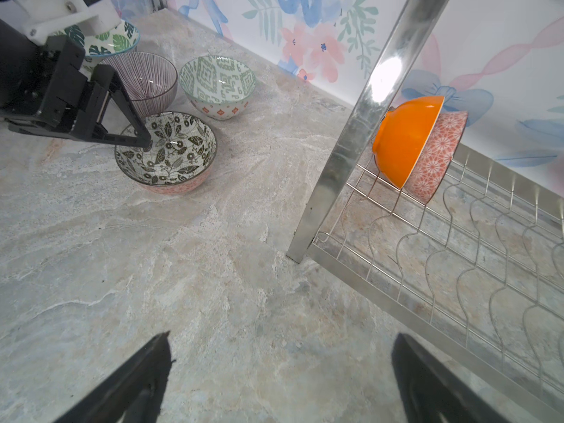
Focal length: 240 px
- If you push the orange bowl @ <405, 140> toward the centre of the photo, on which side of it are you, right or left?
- right
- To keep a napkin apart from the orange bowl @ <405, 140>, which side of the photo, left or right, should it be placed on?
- left
